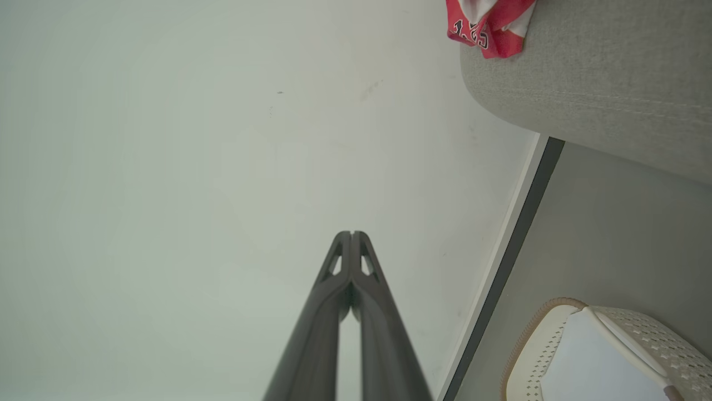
Q: For the log: distance between the point at (572, 342) and the point at (99, 97)?
1) 0.94 metres 2) 0.43 metres
A: 1)
Q: Is the camera more than 1 metre away from the point at (156, 188)?
1) Yes 2) No
A: 2)
Q: Which is further off, the point at (99, 97) or the point at (589, 382)?
1) the point at (99, 97) 2) the point at (589, 382)
A: 1)
Q: how far is the point at (294, 77) from the point at (156, 188) in real life
1) 0.24 metres 2) 0.37 metres
A: 2)
Q: Do you think the point at (157, 31) or the point at (481, 220) is closer to the camera?
1) the point at (481, 220) 2) the point at (157, 31)
A: 2)
Q: The point at (294, 77) — depth?
1) 0.49 metres 2) 0.30 metres 3) 0.18 metres 4) 0.81 metres
A: 1)
